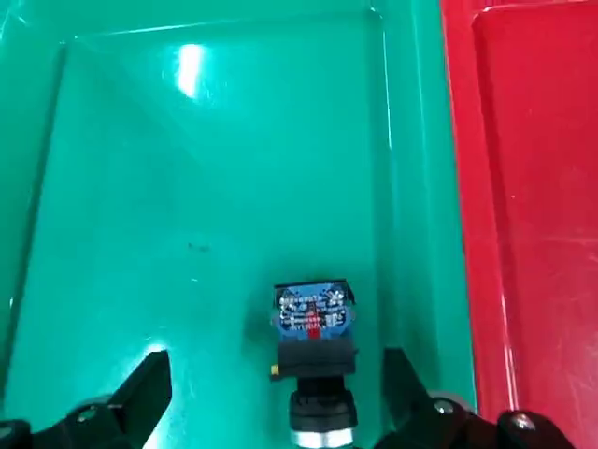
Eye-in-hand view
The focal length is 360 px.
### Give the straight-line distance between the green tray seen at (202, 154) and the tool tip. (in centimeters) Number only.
12.4

